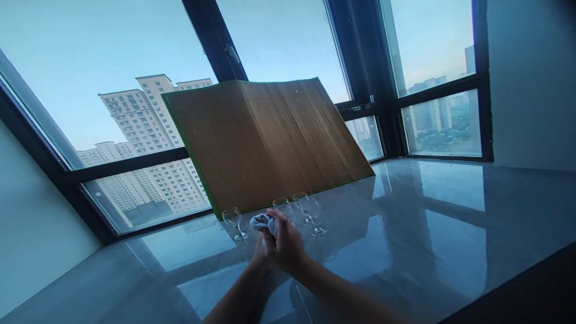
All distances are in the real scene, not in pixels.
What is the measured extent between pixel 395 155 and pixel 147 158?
5.038 feet

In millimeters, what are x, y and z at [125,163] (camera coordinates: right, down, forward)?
(-823, 11, 656)

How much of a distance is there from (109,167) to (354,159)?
4.155 ft

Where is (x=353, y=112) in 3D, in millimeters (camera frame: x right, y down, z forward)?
(379, -386, 899)

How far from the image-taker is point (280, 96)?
2.558 feet

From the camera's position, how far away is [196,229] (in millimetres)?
761

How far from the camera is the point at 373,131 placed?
106.9cm

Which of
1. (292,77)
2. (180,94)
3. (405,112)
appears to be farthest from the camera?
(405,112)

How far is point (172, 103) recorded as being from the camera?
634mm

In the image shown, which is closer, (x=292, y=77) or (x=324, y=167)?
(x=324, y=167)

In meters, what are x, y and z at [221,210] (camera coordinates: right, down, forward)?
(-0.318, 0.304, 0.661)

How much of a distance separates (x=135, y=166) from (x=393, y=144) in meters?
1.580

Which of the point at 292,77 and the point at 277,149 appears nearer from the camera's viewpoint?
the point at 277,149

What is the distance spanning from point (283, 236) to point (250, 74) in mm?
1044

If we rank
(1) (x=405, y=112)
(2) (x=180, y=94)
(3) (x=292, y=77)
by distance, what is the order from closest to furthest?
(2) (x=180, y=94), (3) (x=292, y=77), (1) (x=405, y=112)

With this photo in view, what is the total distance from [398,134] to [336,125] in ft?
1.529

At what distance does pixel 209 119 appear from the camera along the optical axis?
66.2cm

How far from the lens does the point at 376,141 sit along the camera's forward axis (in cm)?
108.6

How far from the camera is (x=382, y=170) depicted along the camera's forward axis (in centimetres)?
115.5

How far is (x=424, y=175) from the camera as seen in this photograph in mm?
1076

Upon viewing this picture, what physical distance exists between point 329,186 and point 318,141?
0.323 m

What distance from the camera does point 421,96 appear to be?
0.891m
